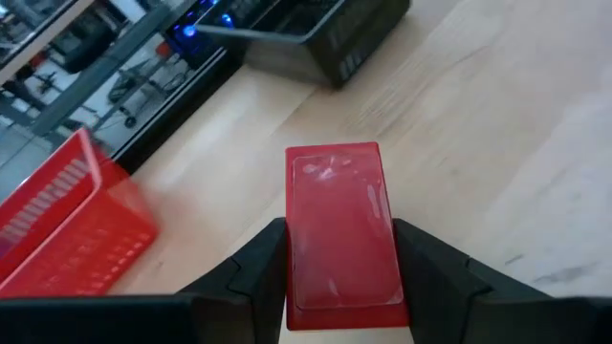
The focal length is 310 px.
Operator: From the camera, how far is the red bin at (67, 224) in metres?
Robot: 0.170 m.
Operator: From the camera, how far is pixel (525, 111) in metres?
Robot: 0.141 m.
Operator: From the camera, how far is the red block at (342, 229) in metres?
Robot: 0.093 m.
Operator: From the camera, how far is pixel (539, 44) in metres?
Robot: 0.157 m.
